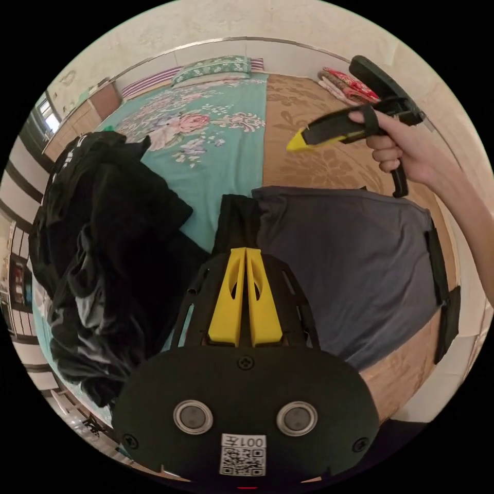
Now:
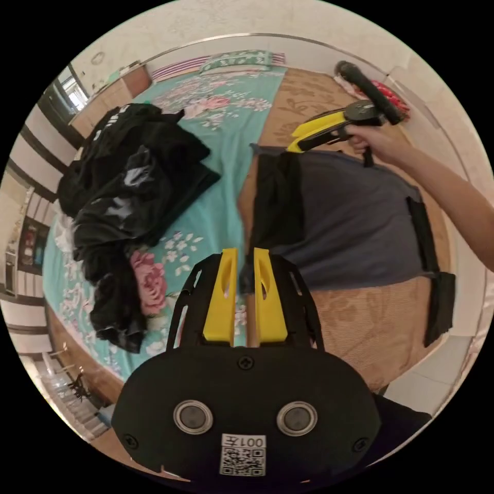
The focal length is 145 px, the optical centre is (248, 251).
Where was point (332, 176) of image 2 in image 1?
[361, 232]
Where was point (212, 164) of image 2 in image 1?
[199, 237]
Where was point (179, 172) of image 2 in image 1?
[152, 278]
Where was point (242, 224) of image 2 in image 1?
hidden
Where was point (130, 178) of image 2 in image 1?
[82, 316]
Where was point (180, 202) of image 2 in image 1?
[167, 322]
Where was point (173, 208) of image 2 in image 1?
[160, 332]
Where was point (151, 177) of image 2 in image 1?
[110, 318]
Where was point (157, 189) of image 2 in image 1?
[128, 326]
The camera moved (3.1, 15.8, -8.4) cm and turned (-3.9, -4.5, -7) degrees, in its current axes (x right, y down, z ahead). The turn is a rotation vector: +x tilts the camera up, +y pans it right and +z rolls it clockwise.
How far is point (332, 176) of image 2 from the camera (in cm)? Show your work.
Match in image 1: (361, 232)
Lens distortion: too large to triangulate
Estimated depth ≈ 28.9 cm
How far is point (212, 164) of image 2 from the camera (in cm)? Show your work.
Match in image 1: (199, 237)
Lens distortion: too large to triangulate
Estimated depth ≈ 30.1 cm
